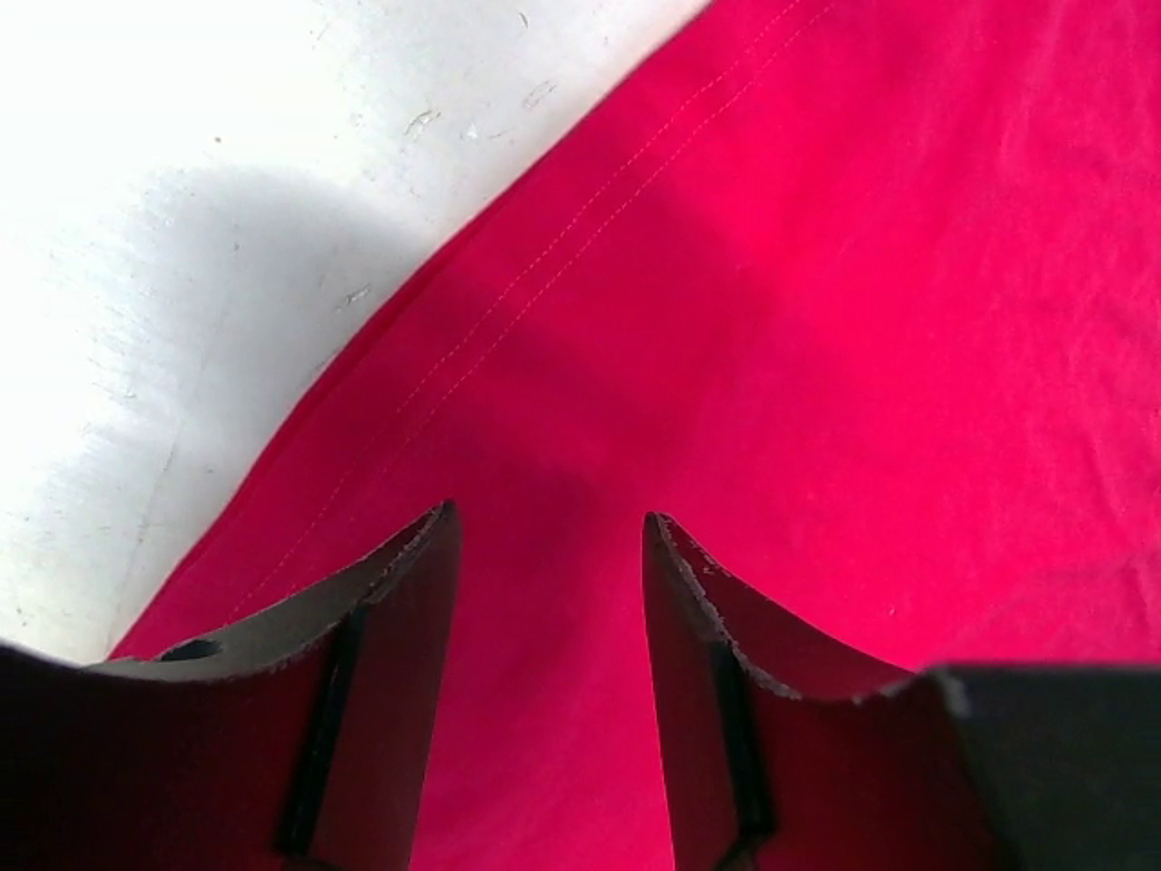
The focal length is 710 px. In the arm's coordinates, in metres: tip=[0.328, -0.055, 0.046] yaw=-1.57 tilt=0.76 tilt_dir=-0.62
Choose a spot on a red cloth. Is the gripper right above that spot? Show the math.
Red cloth: at (820, 300)
Going straight down, the gripper lands at: (488, 474)
Error right in the picture ≈ 0.105 m
Error up in the picture ≈ 0.040 m
Picture right, in the arm's axes = (cos(yaw), sin(yaw)) = (cos(-1.57), sin(-1.57)) = (0.001, -1.000)
Picture up, in the arm's axes = (-sin(yaw), cos(yaw)) = (1.000, 0.001)
Move = error right × picture right + error up × picture up = 0.105 × (0.001, -1.000) + 0.040 × (1.000, 0.001) = (0.040, -0.105) m
Goal = tip + move = (0.328, -0.055) + (0.040, -0.105) = (0.368, -0.160) m
Length of the move = √(0.040² + (-0.105)²) = 0.112 m
Lined up (within 0.02 m)? 0.112 ≥ 0.02, so no
